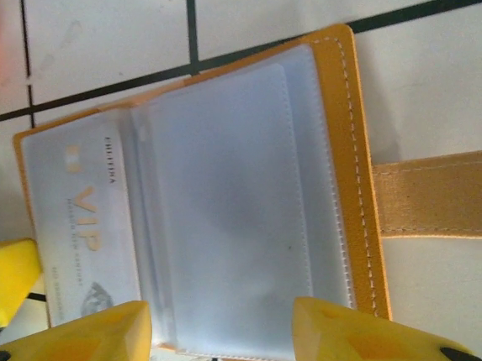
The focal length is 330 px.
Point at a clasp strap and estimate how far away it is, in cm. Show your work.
Position in the image: (427, 196)
Opposite edges: (427, 158), (427, 236)
Size in the image = 236 - 158 = 78 px
Physical size ≈ 2.1 cm
Depth = focal length · physical size / size in the image = 330 · 2.1 / 78 = 8.9 cm
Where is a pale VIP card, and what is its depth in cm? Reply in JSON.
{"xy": [83, 234], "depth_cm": 14.1}
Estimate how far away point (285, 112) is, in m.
0.100
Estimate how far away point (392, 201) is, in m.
0.091
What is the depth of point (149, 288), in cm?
12.8
